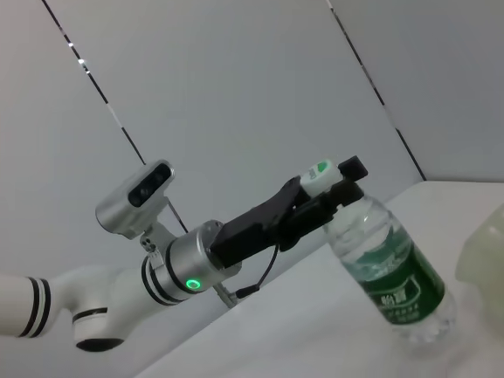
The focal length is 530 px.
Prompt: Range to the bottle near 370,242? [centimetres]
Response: Its depth is about 46.4 centimetres.

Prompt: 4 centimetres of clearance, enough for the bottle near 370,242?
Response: Nope.

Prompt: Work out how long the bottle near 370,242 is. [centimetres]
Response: I'd guess 15.1 centimetres.

